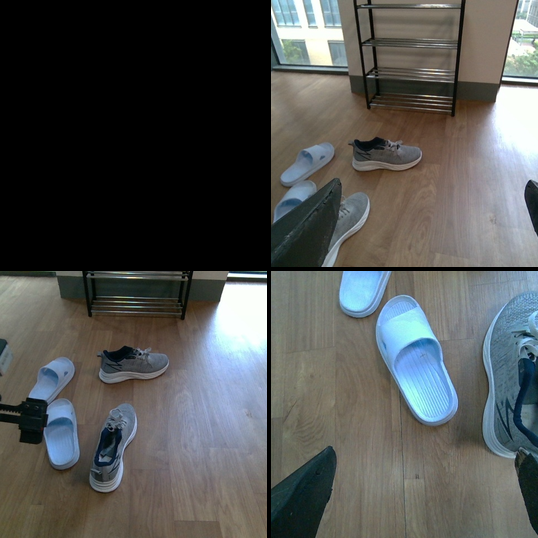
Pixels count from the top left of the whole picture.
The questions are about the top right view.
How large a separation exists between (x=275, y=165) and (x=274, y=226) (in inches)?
37.17

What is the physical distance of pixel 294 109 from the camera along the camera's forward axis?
1314 mm

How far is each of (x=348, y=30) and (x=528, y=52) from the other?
1.27 m

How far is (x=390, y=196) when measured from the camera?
73.2 cm

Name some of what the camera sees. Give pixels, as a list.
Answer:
- rack (410,55)

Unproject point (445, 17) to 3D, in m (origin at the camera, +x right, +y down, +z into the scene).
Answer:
(0.217, -0.615, 1.164)

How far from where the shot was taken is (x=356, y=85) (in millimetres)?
1520

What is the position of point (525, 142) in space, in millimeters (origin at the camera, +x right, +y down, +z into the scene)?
(553, 39, 976)

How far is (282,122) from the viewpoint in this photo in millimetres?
1177

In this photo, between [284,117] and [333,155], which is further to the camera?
[284,117]

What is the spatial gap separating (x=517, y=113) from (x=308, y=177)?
3.585ft

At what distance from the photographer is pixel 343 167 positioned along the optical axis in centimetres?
85.9

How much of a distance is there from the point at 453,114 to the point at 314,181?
30.12 inches

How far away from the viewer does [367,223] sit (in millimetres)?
650

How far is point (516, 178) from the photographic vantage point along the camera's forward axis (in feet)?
2.55

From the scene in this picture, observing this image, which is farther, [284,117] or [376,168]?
[284,117]

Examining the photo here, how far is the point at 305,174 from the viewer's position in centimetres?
81.6

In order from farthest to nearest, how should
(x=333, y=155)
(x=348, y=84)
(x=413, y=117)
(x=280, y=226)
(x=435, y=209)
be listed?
(x=348, y=84), (x=413, y=117), (x=333, y=155), (x=435, y=209), (x=280, y=226)
